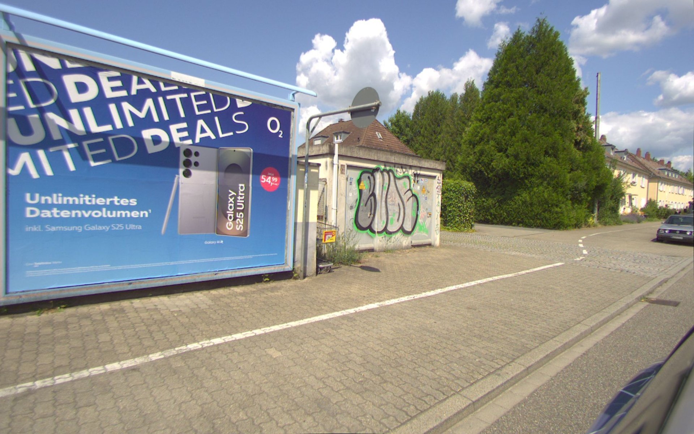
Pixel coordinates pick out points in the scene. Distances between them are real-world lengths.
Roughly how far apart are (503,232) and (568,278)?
39.0ft

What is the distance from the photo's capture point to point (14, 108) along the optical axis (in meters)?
3.90

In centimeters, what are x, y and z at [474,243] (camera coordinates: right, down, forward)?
(492, 110, 1333)

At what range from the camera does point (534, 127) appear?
2287 centimetres

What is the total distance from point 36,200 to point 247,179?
8.42ft

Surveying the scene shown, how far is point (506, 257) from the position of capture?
10006 mm

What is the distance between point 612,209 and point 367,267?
29232mm

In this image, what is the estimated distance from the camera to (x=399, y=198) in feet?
33.7

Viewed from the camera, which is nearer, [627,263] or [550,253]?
[627,263]

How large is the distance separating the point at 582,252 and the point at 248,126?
11.9 metres

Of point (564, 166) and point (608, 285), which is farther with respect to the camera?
point (564, 166)

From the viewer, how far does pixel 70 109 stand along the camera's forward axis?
419 cm

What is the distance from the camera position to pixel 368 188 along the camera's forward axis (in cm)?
953

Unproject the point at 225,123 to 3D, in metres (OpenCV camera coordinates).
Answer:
(-1.76, -1.29, 5.38)

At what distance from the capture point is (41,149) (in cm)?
407

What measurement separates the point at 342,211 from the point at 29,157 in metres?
6.01

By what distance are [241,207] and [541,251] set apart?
1062 cm

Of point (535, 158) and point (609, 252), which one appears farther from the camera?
point (535, 158)

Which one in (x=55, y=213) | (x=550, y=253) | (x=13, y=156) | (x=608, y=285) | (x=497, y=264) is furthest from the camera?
(x=550, y=253)

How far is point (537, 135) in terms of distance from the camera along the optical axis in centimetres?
2267

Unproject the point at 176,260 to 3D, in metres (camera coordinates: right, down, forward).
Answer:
(-2.37, 0.65, 5.11)

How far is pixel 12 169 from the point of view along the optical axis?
392 cm

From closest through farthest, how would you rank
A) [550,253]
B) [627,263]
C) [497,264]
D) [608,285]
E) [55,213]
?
1. [55,213]
2. [608,285]
3. [497,264]
4. [627,263]
5. [550,253]
